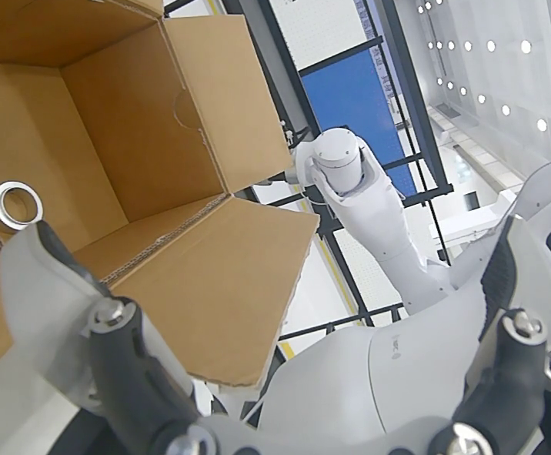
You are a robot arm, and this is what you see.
**What's the additional depth of point (x=498, y=110) compared with point (x=109, y=217) (millimeters)?**
5146

**closest to cam between the box @ (x=112, y=101) and point (x=88, y=31)?**
point (x=88, y=31)

**Distance of point (x=353, y=19) from the lens (millimeters)?**
2823

**How far away does point (x=221, y=239) sit from the point where this was shot (millimeters)?**
367

**Where along the depth axis is point (x=134, y=18), counting from the camera (millimeters)?**
417

